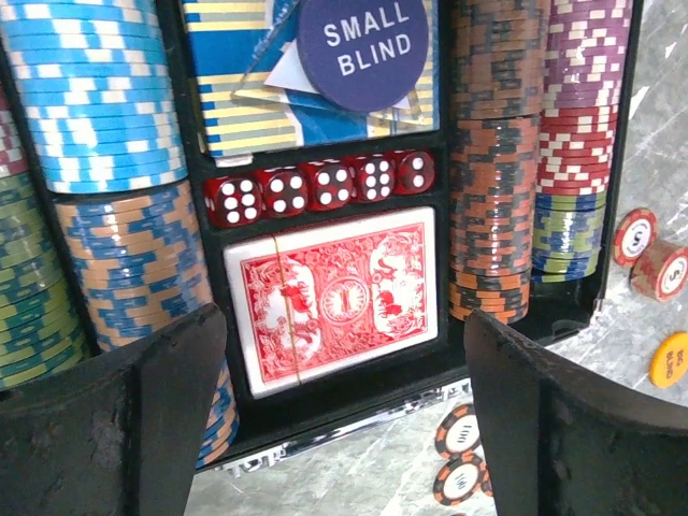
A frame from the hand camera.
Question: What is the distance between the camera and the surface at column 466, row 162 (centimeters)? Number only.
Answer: 18.8

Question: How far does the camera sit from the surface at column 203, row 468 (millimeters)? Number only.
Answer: 176

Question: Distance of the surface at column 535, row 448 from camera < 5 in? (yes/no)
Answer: Yes

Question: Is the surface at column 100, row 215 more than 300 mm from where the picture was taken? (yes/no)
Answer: No

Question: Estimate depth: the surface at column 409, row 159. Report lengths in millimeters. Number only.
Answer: 186

